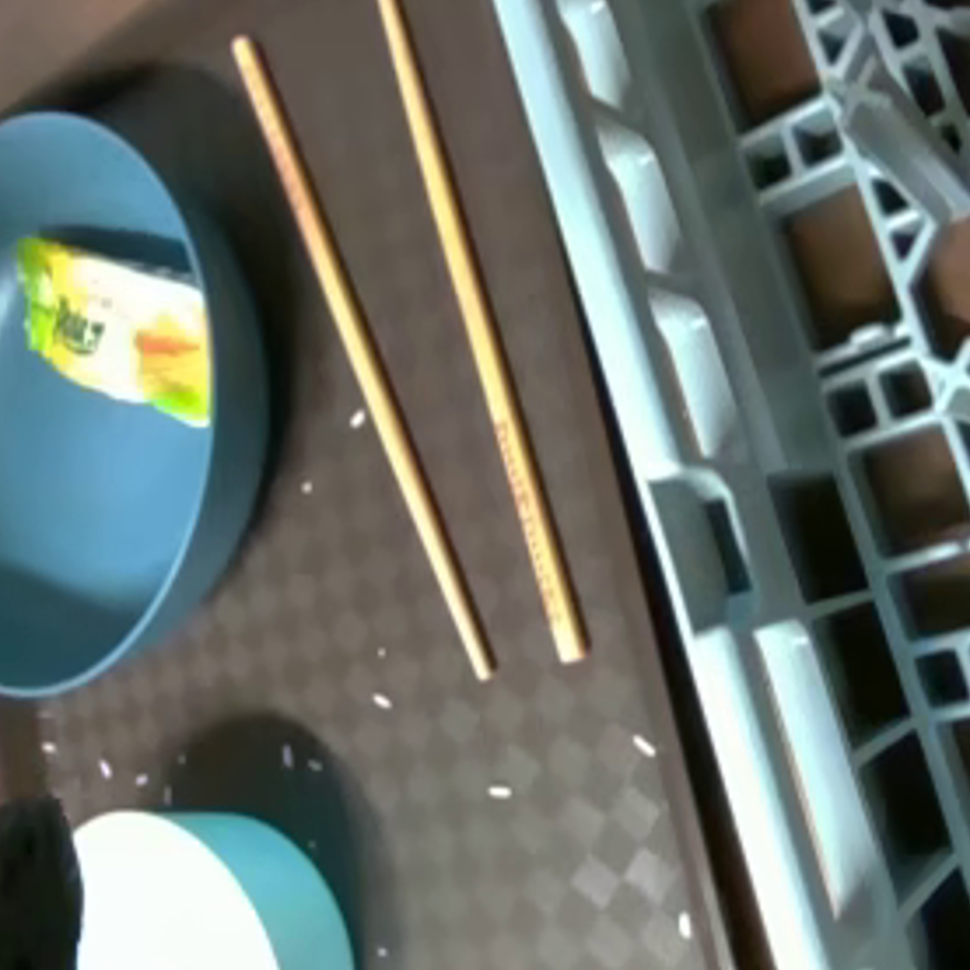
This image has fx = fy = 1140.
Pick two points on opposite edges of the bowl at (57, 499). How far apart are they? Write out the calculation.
Physical size ≈ 19.8 cm
Opposite edges: (66, 117), (66, 688)
Size in pixels = 688 - 117 = 571 px
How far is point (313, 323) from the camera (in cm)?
38.4
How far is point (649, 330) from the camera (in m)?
0.22
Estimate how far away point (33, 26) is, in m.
0.48
